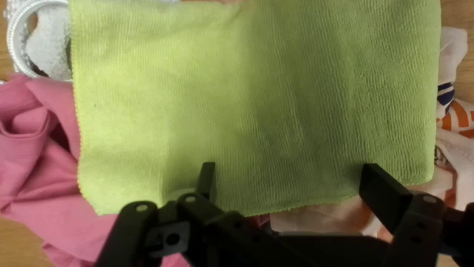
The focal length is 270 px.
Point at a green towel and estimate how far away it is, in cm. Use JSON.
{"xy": [252, 107], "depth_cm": 17.3}
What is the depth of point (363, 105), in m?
0.159
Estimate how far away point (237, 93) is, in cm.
17.6
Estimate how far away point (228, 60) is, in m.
0.180
